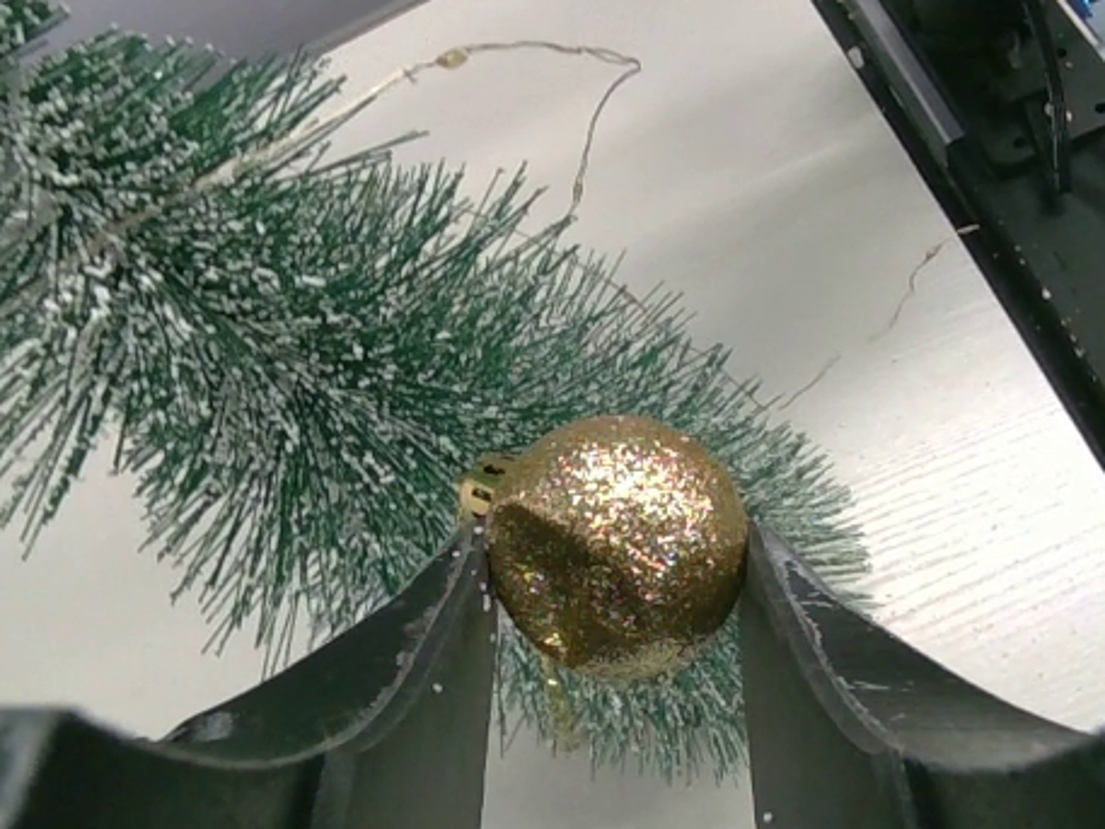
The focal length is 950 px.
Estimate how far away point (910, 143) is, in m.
0.48
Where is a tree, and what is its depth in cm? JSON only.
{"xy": [141, 267], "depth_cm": 14.0}
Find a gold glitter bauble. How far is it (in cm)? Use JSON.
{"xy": [615, 520], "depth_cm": 12.8}
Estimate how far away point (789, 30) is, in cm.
53.4
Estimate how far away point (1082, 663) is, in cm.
35.6
